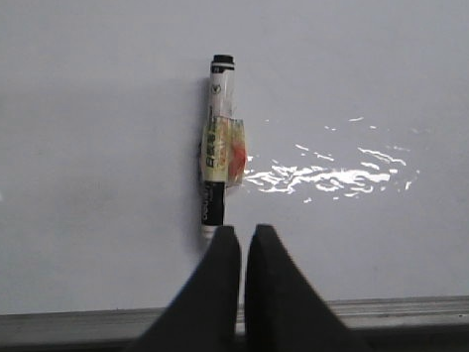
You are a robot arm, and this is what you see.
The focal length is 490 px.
How far am I from the marker at (215,151), measured at the fingertips? Tell me briefly.
Roughly 18.6 cm.

